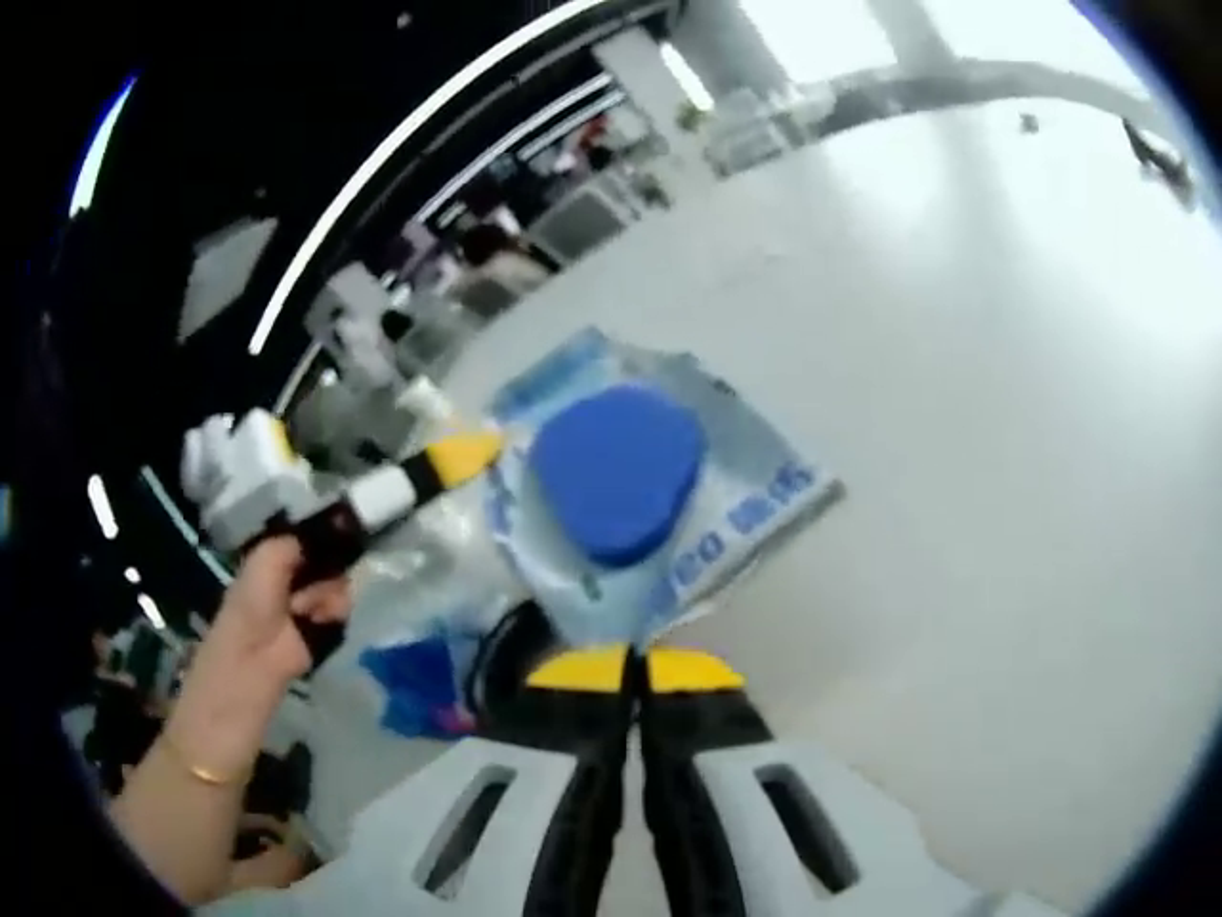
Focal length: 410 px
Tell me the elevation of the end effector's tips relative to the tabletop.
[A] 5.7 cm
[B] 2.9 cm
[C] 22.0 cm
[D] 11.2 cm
[A] 5.7 cm
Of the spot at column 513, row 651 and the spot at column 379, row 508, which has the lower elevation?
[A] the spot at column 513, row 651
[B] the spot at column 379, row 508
[A] the spot at column 513, row 651
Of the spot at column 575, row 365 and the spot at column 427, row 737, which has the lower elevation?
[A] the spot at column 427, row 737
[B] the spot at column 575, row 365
[A] the spot at column 427, row 737
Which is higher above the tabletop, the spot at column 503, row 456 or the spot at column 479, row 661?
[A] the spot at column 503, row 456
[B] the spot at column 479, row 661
[A] the spot at column 503, row 456
